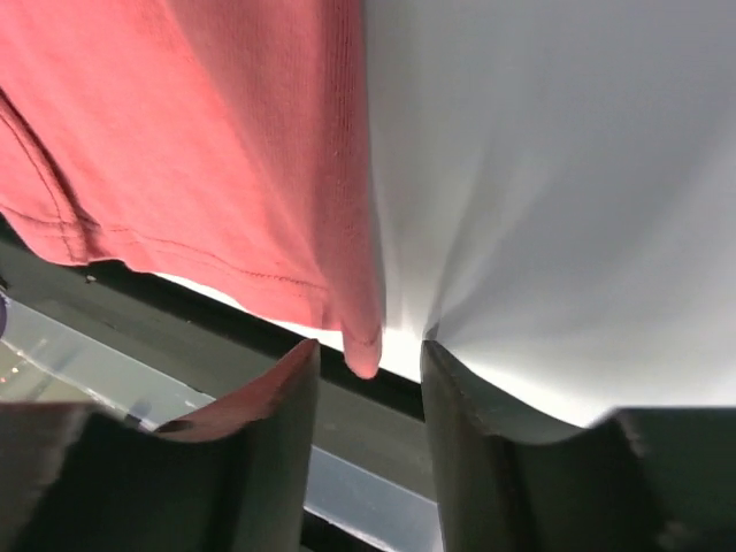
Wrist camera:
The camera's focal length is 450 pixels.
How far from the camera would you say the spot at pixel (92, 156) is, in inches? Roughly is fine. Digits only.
7

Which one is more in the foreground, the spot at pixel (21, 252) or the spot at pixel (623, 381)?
spot at pixel (623, 381)

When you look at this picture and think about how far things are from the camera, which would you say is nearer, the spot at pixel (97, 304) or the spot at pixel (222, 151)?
spot at pixel (222, 151)

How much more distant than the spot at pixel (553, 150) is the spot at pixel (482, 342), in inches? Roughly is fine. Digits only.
3

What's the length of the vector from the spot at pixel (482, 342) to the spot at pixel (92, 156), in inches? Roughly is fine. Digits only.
7

